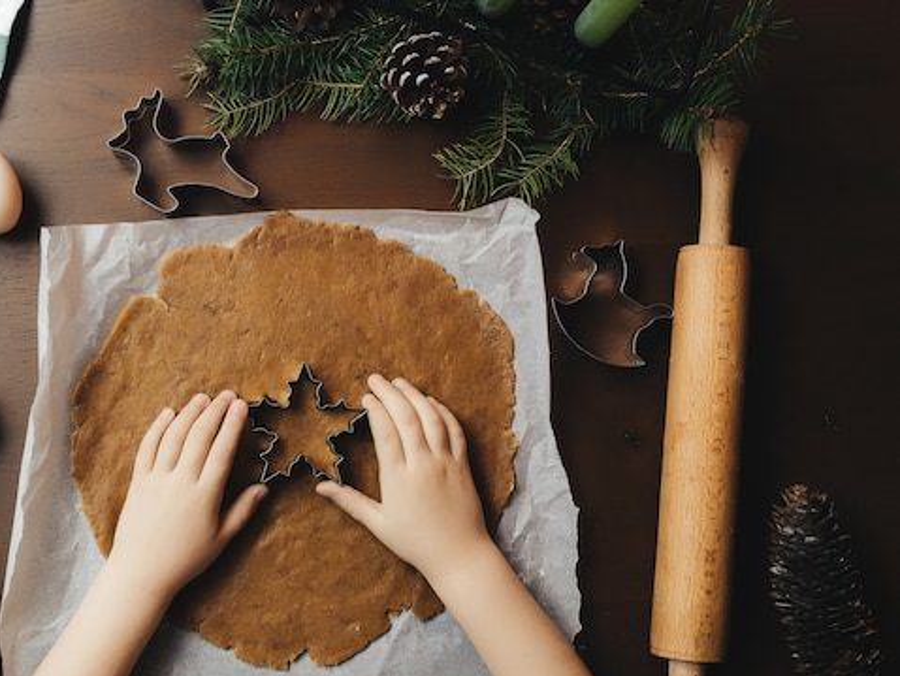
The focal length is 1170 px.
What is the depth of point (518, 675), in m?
0.676
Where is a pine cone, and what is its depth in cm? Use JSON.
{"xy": [821, 597], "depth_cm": 68.4}
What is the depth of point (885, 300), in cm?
74.2
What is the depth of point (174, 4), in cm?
71.4
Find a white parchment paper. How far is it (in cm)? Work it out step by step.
Location: (181, 652)
Edges: (17, 511), (543, 409)
Size in the image = sqrt((543 - 17)**2 + (511 - 409)**2) = 536 px
Real size ~ 32.2 cm
Depth = focal length * real size / size in the image = 1170 * 32.2 / 536 = 70.3 cm
